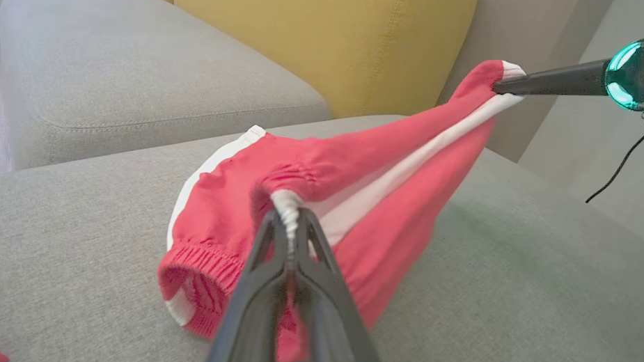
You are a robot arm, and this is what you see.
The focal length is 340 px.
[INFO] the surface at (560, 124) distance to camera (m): 0.958
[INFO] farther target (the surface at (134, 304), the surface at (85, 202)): surface at (85, 202)
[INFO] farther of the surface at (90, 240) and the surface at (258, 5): surface at (258, 5)
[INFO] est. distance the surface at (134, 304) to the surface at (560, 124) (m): 1.093
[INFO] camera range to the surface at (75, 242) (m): 0.214
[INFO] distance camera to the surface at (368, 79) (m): 0.739
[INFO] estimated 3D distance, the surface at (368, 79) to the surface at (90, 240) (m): 0.634
